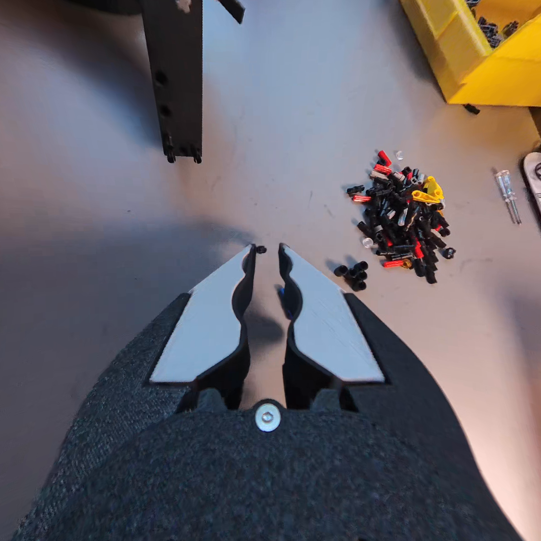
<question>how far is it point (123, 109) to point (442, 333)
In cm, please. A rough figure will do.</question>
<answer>31 cm</answer>
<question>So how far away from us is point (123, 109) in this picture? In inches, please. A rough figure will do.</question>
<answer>7 in</answer>
